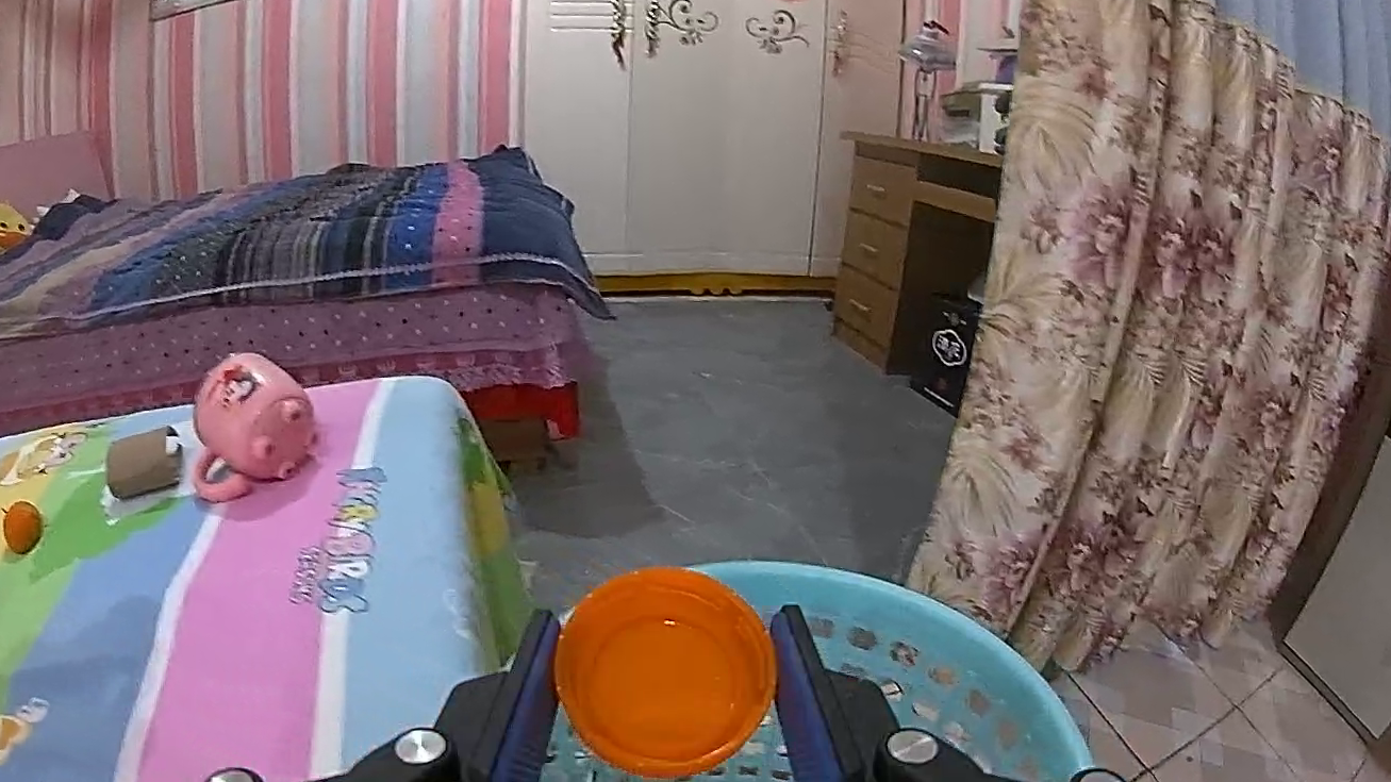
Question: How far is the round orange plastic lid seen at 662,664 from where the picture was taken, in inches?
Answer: approx. 4.6 in

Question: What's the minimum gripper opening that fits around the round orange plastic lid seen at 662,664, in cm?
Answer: approx. 3.9 cm

